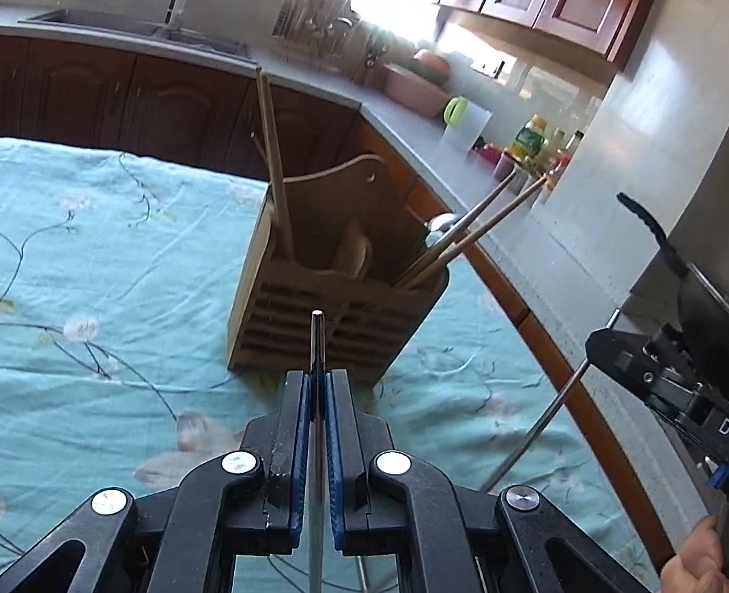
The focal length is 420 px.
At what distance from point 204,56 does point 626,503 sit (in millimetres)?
1357

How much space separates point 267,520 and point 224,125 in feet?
4.23

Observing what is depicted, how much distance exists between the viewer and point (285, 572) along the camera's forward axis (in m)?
0.22

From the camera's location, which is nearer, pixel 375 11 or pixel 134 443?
pixel 134 443

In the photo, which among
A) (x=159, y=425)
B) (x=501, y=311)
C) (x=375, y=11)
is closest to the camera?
(x=159, y=425)

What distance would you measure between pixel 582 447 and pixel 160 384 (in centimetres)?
48.1

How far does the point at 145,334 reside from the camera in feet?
1.03

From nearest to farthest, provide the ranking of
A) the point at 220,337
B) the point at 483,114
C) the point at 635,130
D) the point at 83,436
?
the point at 83,436, the point at 220,337, the point at 635,130, the point at 483,114

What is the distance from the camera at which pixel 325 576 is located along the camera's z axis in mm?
233

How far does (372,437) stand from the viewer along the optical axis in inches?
3.38

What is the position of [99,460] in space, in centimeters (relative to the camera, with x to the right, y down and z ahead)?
(-16.6, 10.9, 21.7)

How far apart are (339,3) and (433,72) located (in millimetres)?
485

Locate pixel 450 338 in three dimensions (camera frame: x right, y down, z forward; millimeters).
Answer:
(105, 52, 509)

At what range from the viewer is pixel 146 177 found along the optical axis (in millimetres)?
478

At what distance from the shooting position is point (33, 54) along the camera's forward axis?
767mm

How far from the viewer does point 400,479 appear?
0.07m

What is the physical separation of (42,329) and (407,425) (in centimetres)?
32.4

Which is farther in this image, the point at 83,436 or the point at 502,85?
the point at 502,85

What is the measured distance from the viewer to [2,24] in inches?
26.13

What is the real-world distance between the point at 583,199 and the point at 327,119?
0.80 meters

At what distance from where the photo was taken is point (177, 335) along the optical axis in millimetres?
330

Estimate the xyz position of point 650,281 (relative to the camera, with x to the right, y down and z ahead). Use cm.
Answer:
(61.2, -2.3, 74.7)

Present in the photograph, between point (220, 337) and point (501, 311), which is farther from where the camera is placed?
point (501, 311)
